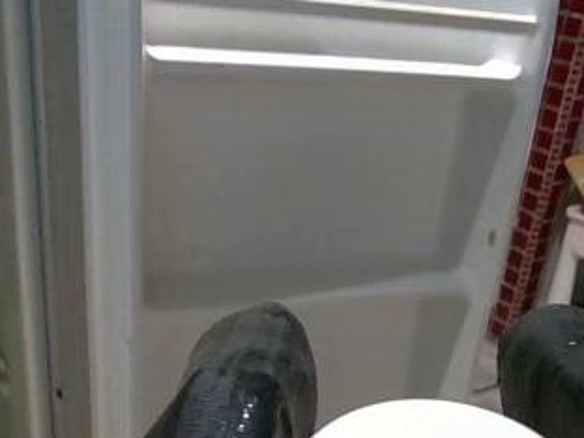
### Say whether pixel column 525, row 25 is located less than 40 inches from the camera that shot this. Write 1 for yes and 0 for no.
1

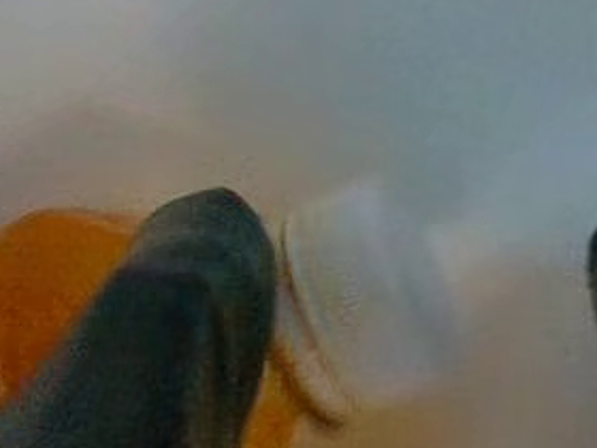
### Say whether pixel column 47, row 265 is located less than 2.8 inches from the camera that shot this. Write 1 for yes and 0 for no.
0

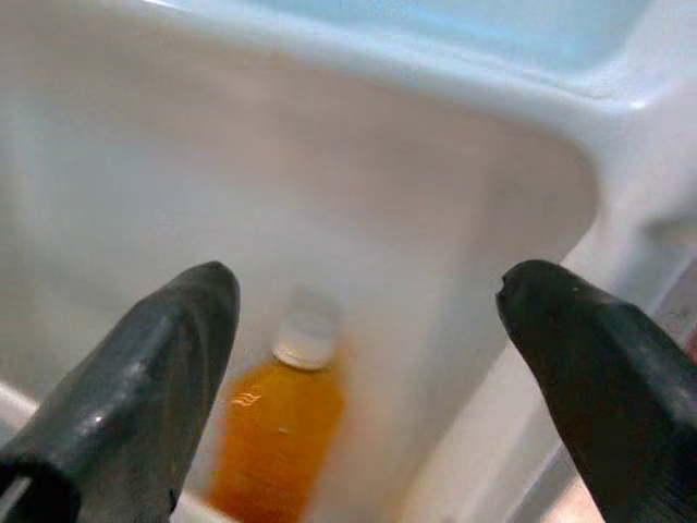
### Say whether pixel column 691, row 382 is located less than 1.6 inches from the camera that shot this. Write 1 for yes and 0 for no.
0

